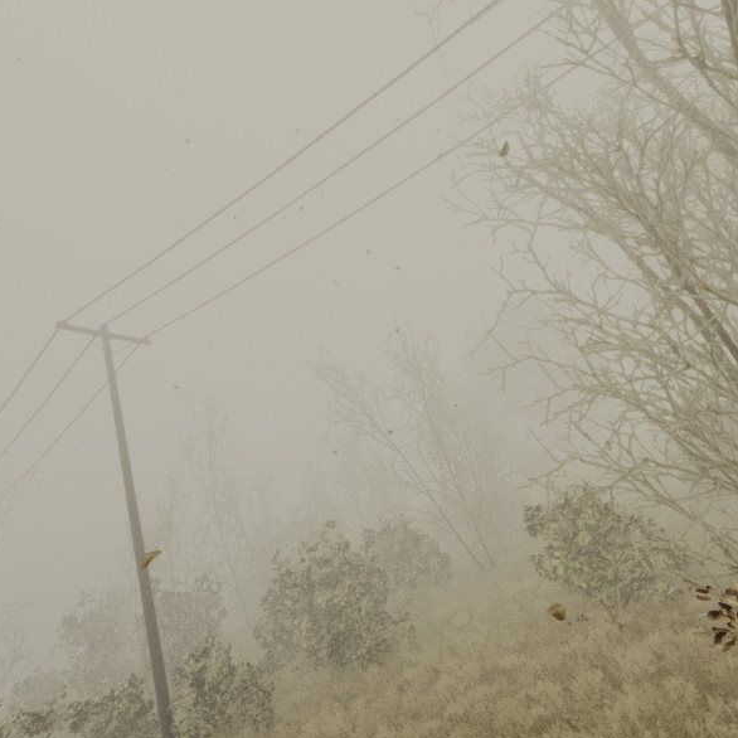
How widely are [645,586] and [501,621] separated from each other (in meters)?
3.39

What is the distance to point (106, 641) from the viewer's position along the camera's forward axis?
20331 millimetres

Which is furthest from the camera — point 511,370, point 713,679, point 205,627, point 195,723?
point 511,370

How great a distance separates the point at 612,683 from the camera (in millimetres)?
7108

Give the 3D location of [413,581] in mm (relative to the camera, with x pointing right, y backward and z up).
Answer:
(1759, -16448, -8517)

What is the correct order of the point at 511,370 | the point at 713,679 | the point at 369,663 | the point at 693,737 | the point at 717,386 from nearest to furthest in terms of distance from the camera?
1. the point at 717,386
2. the point at 693,737
3. the point at 713,679
4. the point at 369,663
5. the point at 511,370

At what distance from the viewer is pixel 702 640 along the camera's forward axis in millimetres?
6605

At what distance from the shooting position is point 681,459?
14.7 metres

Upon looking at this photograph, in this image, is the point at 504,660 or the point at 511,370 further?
the point at 511,370

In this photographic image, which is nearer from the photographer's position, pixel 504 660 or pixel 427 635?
pixel 504 660

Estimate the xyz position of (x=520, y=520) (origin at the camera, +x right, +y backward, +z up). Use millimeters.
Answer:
(7151, -19522, -7186)

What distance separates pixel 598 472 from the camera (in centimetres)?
2610

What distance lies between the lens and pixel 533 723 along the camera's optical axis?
6227 millimetres

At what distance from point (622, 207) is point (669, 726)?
6498mm

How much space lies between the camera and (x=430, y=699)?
774 cm

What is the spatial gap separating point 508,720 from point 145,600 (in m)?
8.87

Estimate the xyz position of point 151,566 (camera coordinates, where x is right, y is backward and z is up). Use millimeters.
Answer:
(-10726, -19702, -9693)

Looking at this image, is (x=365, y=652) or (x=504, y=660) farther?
(x=365, y=652)

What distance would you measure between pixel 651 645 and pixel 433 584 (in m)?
9.82

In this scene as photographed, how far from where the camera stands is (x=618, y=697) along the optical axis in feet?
18.5

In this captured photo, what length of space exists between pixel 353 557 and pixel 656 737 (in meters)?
8.03

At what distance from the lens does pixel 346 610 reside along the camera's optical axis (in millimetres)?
10999

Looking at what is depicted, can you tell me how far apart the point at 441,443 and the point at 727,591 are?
14.2m
